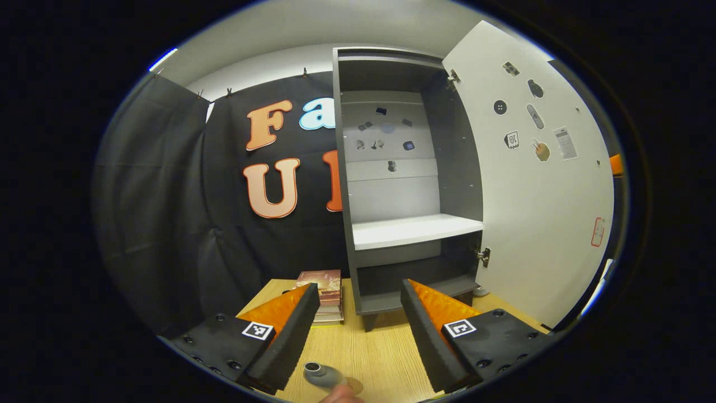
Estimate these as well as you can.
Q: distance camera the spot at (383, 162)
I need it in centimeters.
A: approx. 64.8 centimeters
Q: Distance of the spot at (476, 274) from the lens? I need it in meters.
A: approx. 0.381 meters
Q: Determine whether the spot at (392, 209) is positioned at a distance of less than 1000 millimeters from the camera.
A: yes
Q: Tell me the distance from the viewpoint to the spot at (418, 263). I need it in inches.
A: approx. 23.7 inches
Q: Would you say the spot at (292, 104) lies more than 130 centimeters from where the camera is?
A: no
